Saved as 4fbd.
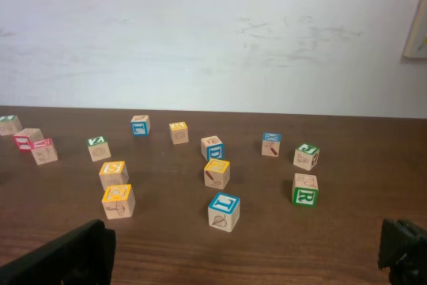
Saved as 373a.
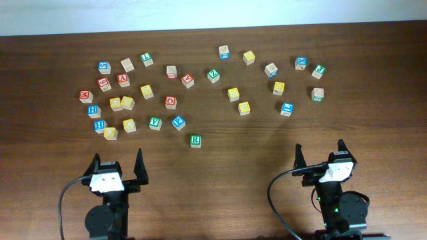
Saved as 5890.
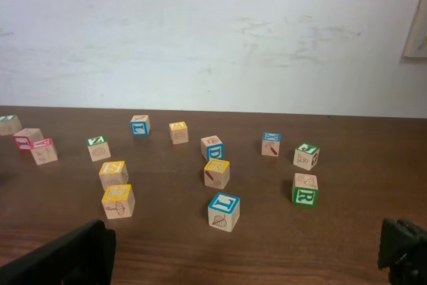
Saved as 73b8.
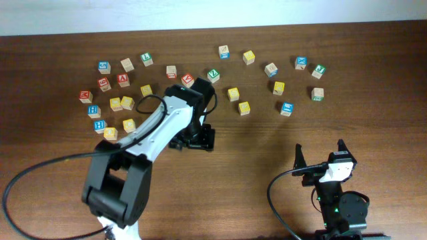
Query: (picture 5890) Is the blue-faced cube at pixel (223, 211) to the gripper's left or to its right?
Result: left
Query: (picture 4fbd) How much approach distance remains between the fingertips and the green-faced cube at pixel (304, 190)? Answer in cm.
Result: 21.2 cm
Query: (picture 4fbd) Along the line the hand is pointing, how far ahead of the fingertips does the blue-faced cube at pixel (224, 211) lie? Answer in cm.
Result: 16.6 cm
